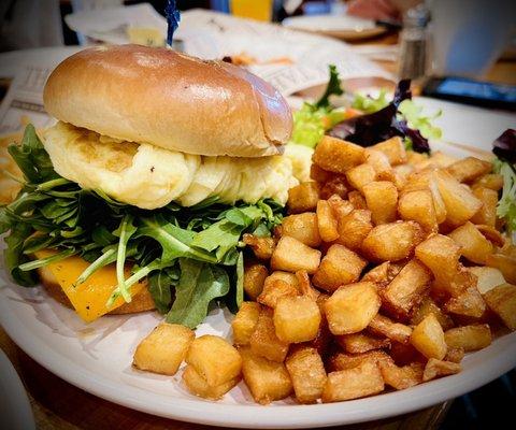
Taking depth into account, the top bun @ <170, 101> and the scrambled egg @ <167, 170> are 3.2 cm apart.
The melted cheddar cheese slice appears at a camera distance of 34.7 cm.
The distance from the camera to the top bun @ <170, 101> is 34.3 cm.
